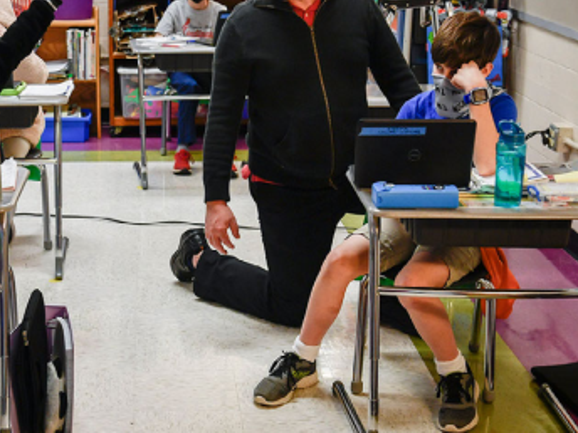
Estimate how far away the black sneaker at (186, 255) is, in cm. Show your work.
Edges: (201, 227), (177, 279)
Physical size across the view ≈ 21.8 cm
Size in the image = √((201 - 177)² + (279 - 227)²) = 57 px
Focal length ≈ 950 px
Depth = focal length × physical size / size in the image = 950 × 21.8 / 57 = 363.3 cm
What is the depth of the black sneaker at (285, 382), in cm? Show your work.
Edges: (253, 401), (315, 362)
Physical size across the view ≈ 21.5 cm
Size in the image = √((315 - 253)² + (401 - 362)²) = 73 px
Depth = focal length × physical size / size in the image = 950 × 21.5 / 73 = 279.8 cm
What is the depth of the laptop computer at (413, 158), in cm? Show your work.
Edges: (354, 153), (473, 153)
Physical size across the view ≈ 29.2 cm
Size in the image = 473 - 354 = 119 px
Depth = focal length × physical size / size in the image = 950 × 29.2 / 119 = 233.1 cm
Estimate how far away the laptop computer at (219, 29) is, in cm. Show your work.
Edges: (226, 10), (212, 43)
Physical size across the view ≈ 18.9 cm
Size in the image = √((226 - 212)² + (43 - 10)²) = 36 px
Depth = focal length × physical size / size in the image = 950 × 18.9 / 36 = 498.8 cm
